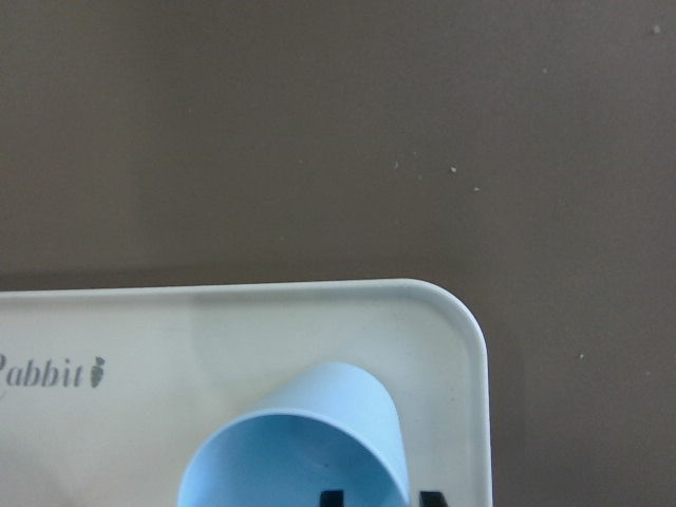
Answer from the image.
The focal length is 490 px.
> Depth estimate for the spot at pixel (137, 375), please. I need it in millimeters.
256 mm.
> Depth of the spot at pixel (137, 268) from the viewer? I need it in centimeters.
25.3 cm.
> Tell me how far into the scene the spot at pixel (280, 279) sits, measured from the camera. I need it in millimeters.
240 mm.
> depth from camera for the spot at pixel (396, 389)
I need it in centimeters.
23.0 cm.
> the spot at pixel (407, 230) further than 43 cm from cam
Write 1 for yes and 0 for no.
0
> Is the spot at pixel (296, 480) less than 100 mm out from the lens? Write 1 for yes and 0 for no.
0
